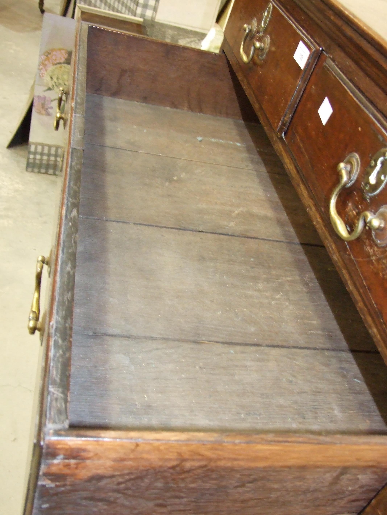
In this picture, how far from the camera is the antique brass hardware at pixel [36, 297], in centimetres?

The antique brass hardware at pixel [36, 297] lies at roughly 86.4 centimetres from the camera.

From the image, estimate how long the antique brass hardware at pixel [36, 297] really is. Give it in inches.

Taking its longest dimension, the antique brass hardware at pixel [36, 297] measures about 3.7 inches.

